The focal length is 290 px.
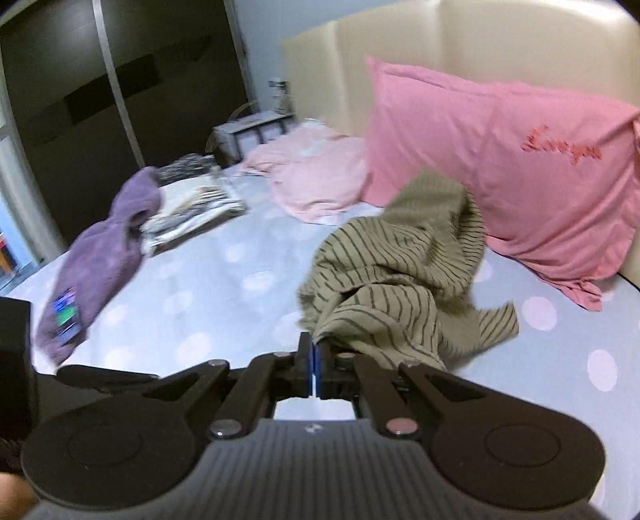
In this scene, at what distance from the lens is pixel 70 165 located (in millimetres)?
1517

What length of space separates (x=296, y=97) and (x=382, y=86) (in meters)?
0.704

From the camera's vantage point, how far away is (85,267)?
0.626 metres

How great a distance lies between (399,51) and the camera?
62.2cm

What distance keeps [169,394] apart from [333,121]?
116.6cm

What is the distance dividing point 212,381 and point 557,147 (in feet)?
1.711

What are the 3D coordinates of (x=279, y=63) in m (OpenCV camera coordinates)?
(-0.205, -1.149, 1.392)

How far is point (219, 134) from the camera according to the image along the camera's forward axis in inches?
60.80

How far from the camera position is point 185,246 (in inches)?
30.28

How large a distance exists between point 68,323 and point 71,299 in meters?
0.068

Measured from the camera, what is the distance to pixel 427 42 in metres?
0.534

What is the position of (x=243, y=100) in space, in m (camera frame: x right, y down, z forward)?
(-0.537, -1.238, 1.915)

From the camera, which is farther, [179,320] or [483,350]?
[179,320]

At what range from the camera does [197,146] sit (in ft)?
6.342

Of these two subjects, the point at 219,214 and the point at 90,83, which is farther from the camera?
the point at 90,83

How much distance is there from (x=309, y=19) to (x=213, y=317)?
4.194 feet

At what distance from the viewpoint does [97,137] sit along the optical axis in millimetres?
1545

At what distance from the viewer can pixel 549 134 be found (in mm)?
330

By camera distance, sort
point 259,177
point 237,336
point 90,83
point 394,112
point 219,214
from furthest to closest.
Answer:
point 90,83
point 259,177
point 219,214
point 394,112
point 237,336

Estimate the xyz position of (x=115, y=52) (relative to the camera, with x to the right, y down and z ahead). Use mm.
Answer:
(-1386, -1491, 1291)

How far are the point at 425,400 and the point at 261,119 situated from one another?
162.6cm

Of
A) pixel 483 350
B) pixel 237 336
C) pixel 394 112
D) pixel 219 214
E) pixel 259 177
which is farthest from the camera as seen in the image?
pixel 259 177

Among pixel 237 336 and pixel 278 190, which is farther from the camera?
pixel 278 190
